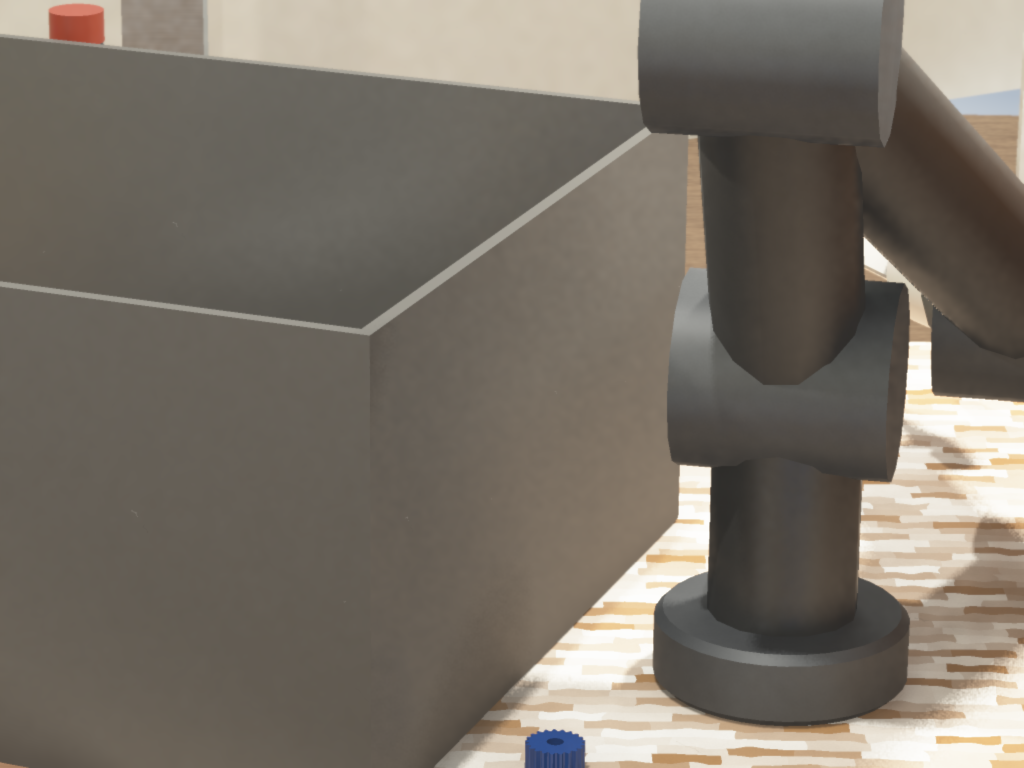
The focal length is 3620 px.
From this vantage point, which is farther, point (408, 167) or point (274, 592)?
point (408, 167)

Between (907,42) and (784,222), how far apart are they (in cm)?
475.0

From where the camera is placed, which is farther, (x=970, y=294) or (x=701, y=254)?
(x=701, y=254)

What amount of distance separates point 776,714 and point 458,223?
0.363 metres

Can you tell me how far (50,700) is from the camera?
156.8 centimetres

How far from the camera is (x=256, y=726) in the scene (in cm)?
153.2

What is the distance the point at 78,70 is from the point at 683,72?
0.550 metres

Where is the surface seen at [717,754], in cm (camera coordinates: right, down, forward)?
(9.1, 16.5, 160.7)

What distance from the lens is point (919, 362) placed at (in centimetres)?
213.0

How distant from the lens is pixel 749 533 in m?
1.635

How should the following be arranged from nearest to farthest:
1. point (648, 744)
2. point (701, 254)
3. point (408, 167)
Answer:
1. point (648, 744)
2. point (408, 167)
3. point (701, 254)

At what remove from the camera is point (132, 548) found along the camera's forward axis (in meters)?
1.528

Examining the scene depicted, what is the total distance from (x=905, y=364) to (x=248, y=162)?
41.5 cm

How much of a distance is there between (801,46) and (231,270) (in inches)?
21.65

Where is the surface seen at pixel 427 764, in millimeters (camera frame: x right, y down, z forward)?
(-37, 166, 1579)

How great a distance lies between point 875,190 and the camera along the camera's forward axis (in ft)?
5.125

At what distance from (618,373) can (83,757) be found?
34.6cm

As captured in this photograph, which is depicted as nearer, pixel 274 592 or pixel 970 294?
pixel 274 592

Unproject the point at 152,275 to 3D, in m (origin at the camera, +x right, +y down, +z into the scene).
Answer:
(-0.193, -0.058, 1.945)

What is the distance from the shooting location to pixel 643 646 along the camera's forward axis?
1.722m

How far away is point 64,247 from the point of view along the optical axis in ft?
6.430

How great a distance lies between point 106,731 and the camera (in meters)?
1.562

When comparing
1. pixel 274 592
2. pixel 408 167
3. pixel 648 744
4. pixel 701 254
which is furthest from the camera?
pixel 701 254
